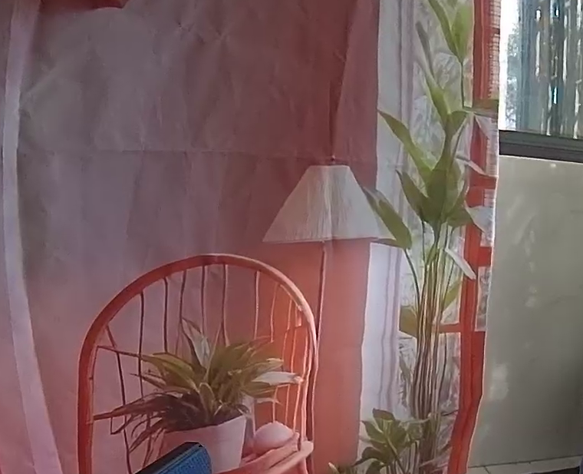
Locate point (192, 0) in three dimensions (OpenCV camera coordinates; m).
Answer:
(-0.146, -0.326, 0.740)

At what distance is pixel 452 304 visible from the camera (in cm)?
116.2

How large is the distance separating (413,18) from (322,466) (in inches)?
33.49

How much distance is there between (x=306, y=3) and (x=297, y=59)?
9.4 cm

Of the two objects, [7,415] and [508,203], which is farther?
[508,203]

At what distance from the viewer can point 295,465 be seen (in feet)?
3.103

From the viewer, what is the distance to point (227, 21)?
30.54 inches

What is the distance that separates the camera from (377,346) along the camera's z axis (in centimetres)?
104.4

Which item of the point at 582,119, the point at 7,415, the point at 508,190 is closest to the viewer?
the point at 7,415

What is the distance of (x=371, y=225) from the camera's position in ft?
3.245

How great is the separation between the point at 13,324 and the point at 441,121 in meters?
0.829

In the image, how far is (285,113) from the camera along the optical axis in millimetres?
855

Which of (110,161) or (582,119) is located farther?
(582,119)

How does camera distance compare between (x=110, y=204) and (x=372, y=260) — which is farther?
(x=372, y=260)

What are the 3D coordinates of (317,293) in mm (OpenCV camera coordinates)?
(43, 91, 935)

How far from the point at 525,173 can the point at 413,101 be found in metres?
0.731

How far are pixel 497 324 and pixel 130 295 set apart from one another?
1.217 m

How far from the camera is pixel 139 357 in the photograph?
2.485ft

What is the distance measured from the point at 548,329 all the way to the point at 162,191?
1342 millimetres

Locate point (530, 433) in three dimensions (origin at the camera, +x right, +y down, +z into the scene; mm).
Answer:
(761, 628, 1654)

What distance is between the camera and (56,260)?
67.6 centimetres

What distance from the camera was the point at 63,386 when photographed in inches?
27.35

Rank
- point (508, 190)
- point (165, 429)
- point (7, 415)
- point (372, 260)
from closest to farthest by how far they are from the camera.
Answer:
point (7, 415) < point (165, 429) < point (372, 260) < point (508, 190)
